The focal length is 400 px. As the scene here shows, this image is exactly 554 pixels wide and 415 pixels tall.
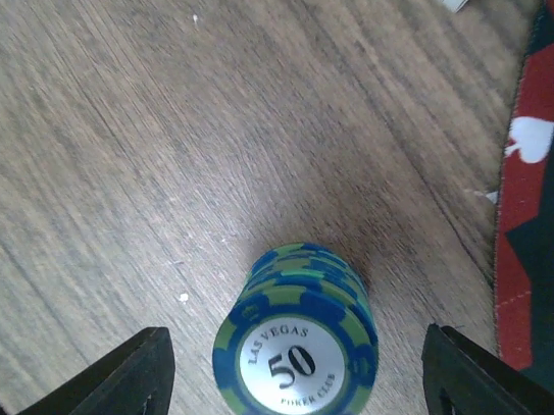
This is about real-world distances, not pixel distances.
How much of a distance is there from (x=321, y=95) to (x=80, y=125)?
0.084 meters

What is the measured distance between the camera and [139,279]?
14.4 cm

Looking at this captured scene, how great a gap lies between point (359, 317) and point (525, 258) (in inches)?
2.55

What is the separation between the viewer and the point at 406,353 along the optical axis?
13.3 cm

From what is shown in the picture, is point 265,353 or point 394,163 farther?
point 394,163

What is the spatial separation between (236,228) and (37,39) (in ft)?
0.310

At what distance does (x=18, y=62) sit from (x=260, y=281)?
117mm

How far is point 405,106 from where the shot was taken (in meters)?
0.122

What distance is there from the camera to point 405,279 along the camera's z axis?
12.9 centimetres

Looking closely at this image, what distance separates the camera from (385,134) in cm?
12.4

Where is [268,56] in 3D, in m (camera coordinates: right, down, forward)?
(-0.003, -0.048, 0.127)

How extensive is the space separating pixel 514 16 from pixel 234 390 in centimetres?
13.1

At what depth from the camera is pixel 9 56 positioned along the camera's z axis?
0.140m

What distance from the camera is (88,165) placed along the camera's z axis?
0.463ft

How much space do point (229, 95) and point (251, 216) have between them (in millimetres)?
41

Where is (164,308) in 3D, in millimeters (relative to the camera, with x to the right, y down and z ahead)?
(-40, 36, 144)

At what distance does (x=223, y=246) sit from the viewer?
0.137 metres

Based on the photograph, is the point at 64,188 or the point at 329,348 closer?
the point at 329,348

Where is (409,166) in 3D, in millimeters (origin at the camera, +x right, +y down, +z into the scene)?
(42, -13, 125)

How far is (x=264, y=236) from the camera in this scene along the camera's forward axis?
0.135m

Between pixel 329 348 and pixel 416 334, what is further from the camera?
pixel 416 334
